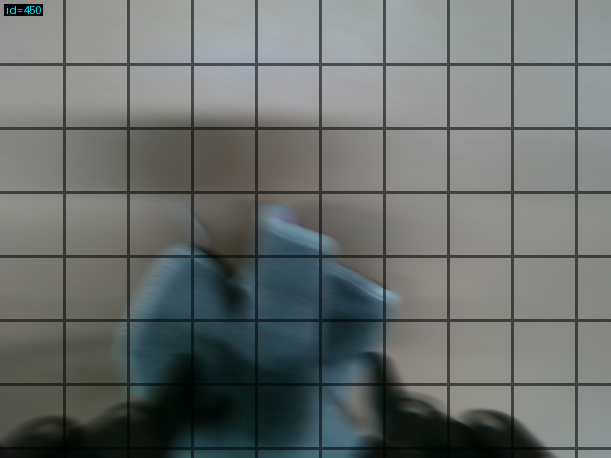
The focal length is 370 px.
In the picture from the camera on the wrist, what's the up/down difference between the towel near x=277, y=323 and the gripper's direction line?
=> 1.1 inches up
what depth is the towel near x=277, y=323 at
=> 5.5 inches
